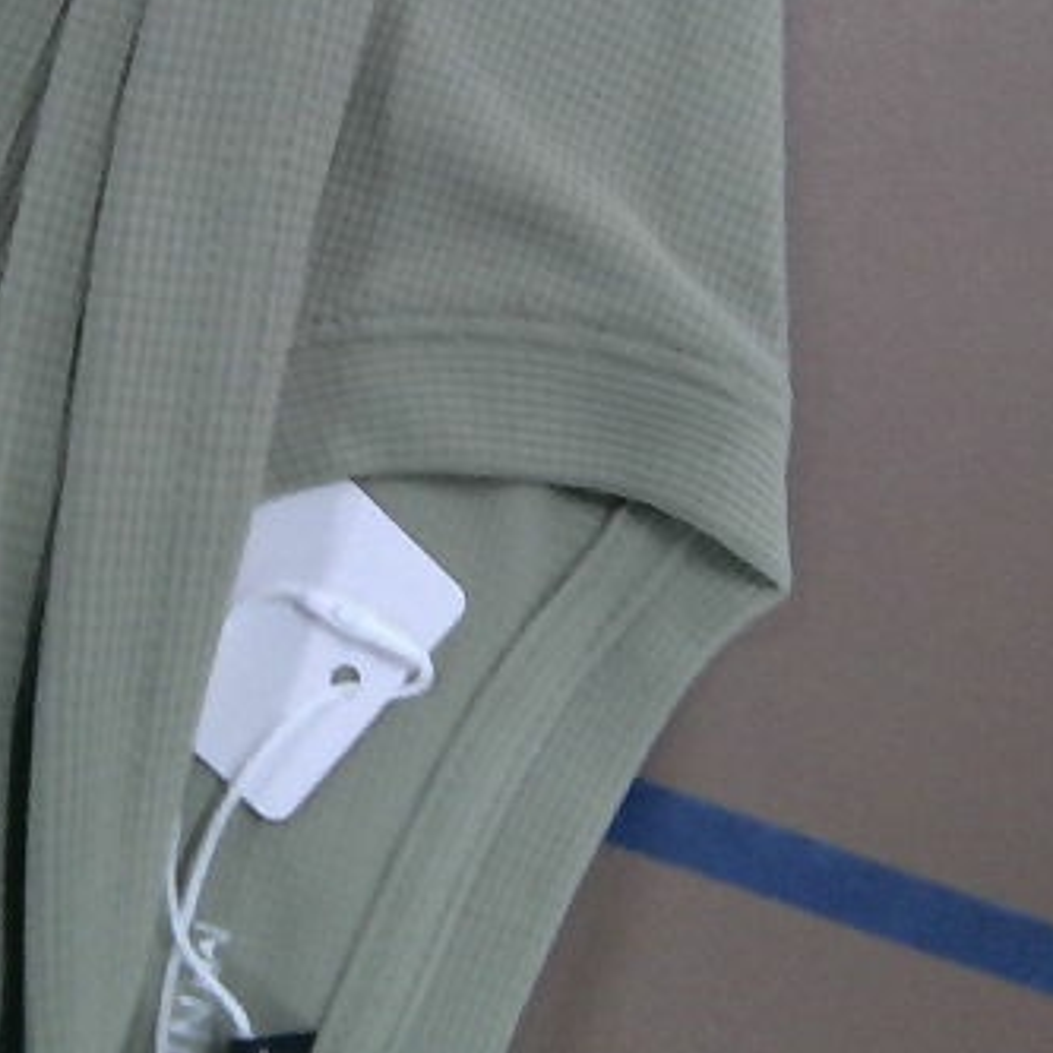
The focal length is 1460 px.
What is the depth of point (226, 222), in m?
0.198
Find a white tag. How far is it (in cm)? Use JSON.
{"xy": [327, 542], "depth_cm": 19.7}
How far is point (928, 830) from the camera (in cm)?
21.0
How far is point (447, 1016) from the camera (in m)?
0.195
